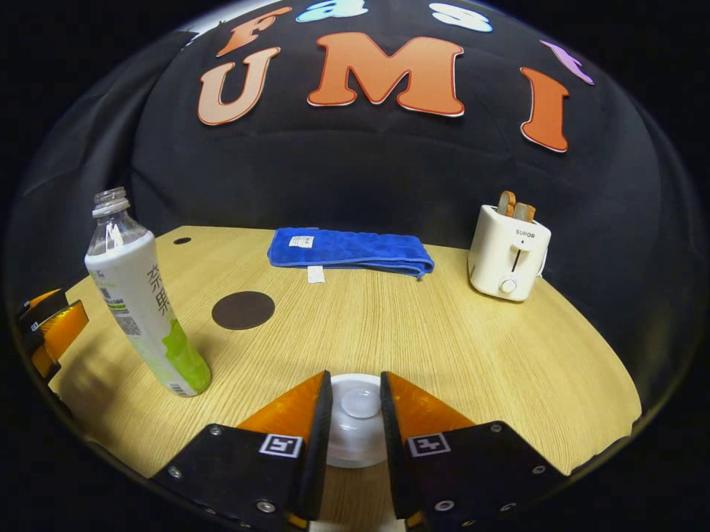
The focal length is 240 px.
**What's the camera depth reading for the point at (x=299, y=205)? I need it in cm.**
62.8 centimeters

**which is deeper the light wooden table at (x=432, y=332) or the point at (x=384, y=189)**
the point at (x=384, y=189)

**What's the length of the vector from the point at (x=299, y=205) to the light wooden table at (x=432, y=332)? I need it in cm.**
50.7 centimeters

